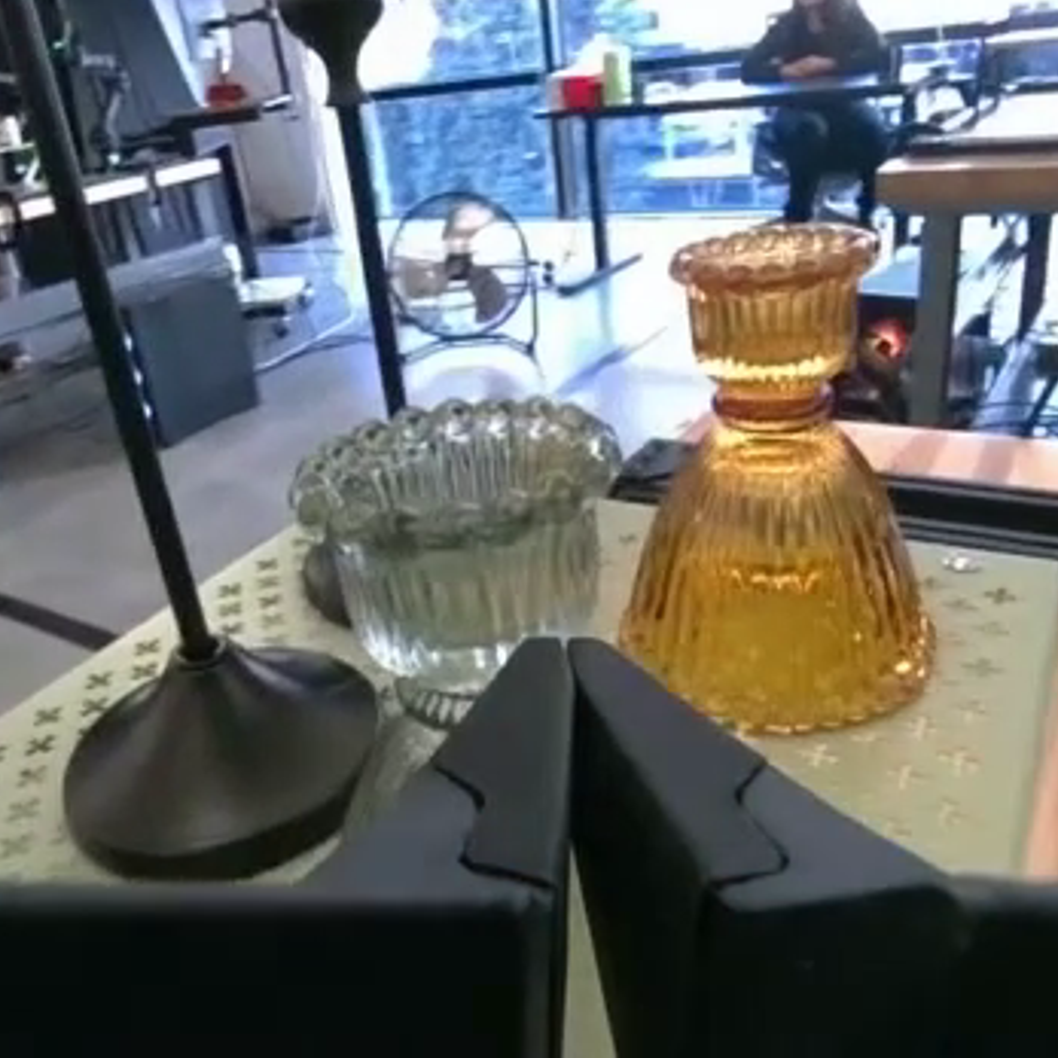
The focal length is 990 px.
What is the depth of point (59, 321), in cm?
335.8
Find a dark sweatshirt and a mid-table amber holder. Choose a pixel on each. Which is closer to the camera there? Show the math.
Dark sweatshirt: at (849, 41), depth ≈ 316.2 cm
Mid-table amber holder: at (772, 626), depth ≈ 20.7 cm
Comparison: 20.7 < 316.2
Closer: mid-table amber holder
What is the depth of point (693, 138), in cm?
419.4
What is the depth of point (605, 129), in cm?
435.0
